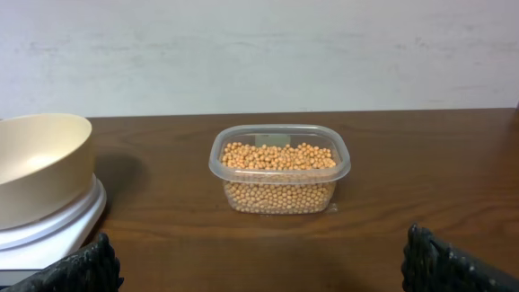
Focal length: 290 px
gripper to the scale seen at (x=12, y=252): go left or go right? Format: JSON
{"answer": "left"}
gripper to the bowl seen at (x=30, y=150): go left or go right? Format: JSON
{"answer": "left"}
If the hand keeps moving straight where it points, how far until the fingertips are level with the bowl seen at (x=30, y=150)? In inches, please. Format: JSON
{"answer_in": 10.7}
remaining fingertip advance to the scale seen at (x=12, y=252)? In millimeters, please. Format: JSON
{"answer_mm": 146}
